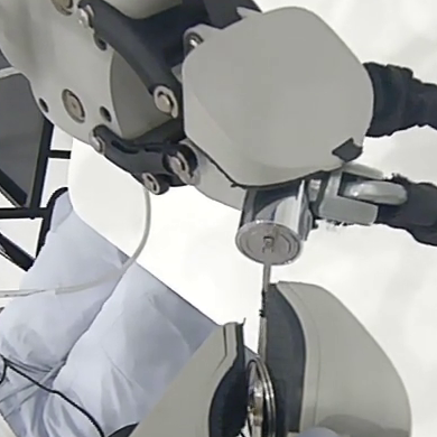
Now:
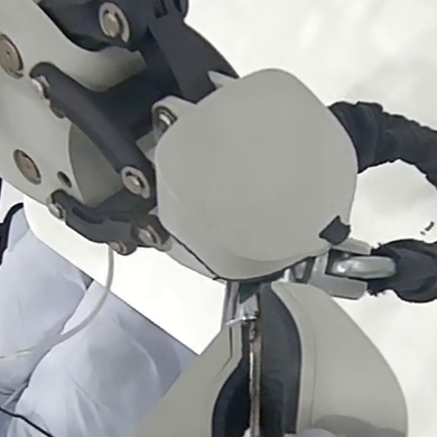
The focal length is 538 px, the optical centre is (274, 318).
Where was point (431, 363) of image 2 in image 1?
out of view
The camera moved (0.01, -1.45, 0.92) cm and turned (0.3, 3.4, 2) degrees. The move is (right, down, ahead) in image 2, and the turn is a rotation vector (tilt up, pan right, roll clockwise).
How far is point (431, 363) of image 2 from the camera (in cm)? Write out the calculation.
In image 1: out of view, so can't triangulate
Depth by eye ~ 41.4 cm
